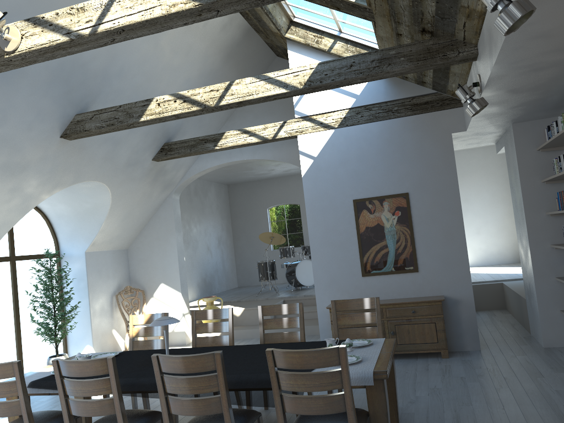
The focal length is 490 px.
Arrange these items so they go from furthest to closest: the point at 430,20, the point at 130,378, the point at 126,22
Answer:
1. the point at 430,20
2. the point at 130,378
3. the point at 126,22

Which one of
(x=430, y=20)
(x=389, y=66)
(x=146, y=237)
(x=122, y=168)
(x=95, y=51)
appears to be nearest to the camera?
(x=430, y=20)

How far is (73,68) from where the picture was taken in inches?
201

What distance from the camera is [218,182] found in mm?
13280

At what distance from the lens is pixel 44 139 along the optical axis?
18.0 ft

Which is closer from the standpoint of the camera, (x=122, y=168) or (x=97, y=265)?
(x=122, y=168)

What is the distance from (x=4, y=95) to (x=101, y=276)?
4.22 m

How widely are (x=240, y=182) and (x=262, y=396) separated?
1088 centimetres

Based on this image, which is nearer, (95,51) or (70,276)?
(95,51)

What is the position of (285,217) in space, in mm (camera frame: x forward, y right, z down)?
(13694, 100, 162)

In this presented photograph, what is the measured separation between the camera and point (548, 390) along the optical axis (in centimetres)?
446

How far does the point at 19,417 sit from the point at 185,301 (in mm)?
4954

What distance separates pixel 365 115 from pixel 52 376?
4816mm

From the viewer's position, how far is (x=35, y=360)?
736 centimetres

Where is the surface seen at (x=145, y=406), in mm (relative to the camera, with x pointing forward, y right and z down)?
(4625, -1291, 1849)

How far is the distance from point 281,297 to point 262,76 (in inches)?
235

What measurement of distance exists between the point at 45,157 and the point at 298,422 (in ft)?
14.4

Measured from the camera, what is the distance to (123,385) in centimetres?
353

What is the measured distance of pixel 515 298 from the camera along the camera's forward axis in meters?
7.57

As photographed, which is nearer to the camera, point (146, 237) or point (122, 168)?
point (122, 168)

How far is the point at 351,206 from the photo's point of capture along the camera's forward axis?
6639 mm

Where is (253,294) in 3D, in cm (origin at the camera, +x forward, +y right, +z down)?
(1126, -65, 191)

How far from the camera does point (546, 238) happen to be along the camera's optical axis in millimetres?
5951
